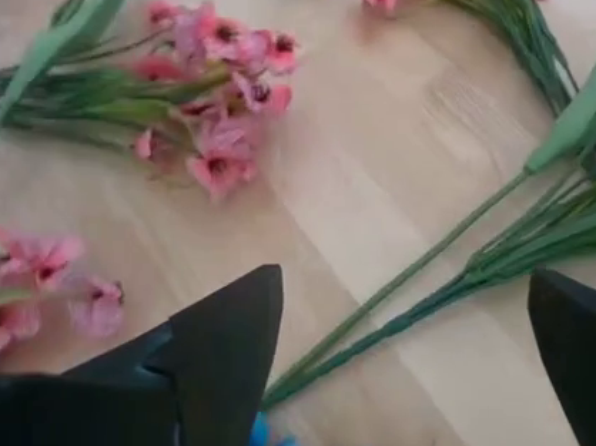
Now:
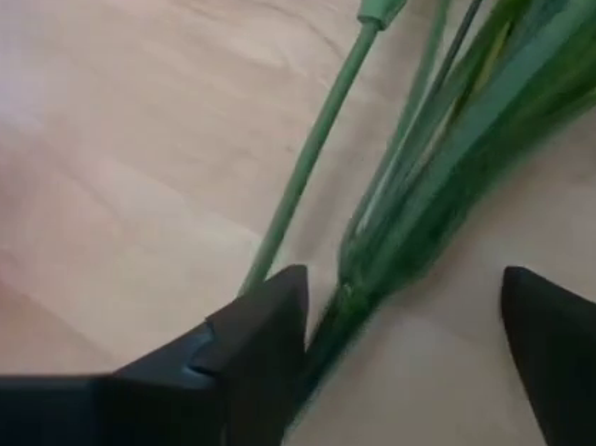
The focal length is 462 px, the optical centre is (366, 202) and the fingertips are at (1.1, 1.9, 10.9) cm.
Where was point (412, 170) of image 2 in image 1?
[518, 240]
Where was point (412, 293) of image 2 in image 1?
[492, 296]
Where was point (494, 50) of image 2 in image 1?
[578, 208]
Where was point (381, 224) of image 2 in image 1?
[494, 255]
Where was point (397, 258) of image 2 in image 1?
[495, 273]
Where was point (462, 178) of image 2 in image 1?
[540, 255]
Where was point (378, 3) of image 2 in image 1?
[536, 164]
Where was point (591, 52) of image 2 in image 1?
out of view
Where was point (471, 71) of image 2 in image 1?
[562, 213]
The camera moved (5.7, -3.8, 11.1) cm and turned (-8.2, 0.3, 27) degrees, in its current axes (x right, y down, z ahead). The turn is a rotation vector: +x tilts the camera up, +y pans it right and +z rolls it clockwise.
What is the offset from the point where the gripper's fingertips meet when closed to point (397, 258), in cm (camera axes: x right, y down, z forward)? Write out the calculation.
Same point in image 1: (495, 273)
Lens distortion: small
Without the rotation = (495, 273) rotated by (8.2, -0.3, -27) degrees = (495, 143)
Parallax in y = 143 - 258 = -115 px
Pixels from centre = 143 - 202 = -59 px
Depth = (focal length * move down - pixels from centre * move ahead) / parallax = (462 * (-3.8) - (-59) * 11.1) / (-115) = (-1755.6 - (-654.9)) / (-115) = -1100.7 / (-115) = 9.6 cm
Right of the camera = (x - centre x) * depth / focal length = (397 - 366) * 9.6 / 462 = 0.6 cm
Down from the camera = (y - centre y) * depth / focal length = (258 - 202) * 9.6 / 462 = 1.2 cm
Offset = (right, down, depth) - fingertips = (0.6, 1.2, 9.6) - (1.1, 1.9, 10.9) = (-0.5, -0.7, -1.3) cm
Between the fingers? maybe
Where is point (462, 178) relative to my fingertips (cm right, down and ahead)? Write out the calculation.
Same point in image 1: (540, 255)
Lens distortion: small
Without the rotation = (540, 255) rotated by (8.2, -0.3, -27) degrees = (528, 107)
Parallax in y = 107 - 178 = -71 px
Pixels from centre = 107 - 202 = -95 px
Depth = (focal length * move down - pixels from centre * move ahead) / parallax = (462 * (-3.8) - (-95) * 11.1) / (-71) = (-1755.6 - (-1054.5)) / (-71) = -701.1 / (-71) = 9.9 cm
Right of the camera = (x - centre x) * depth / focal length = (462 - 366) * 9.9 / 462 = 2.1 cm
Down from the camera = (y - centre y) * depth / focal length = (178 - 202) * 9.9 / 462 = -0.5 cm
Offset = (right, down, depth) - fingertips = (2.1, -0.5, 9.9) - (1.1, 1.9, 10.9) = (1.0, -2.4, -1.0) cm
Between the fingers? no
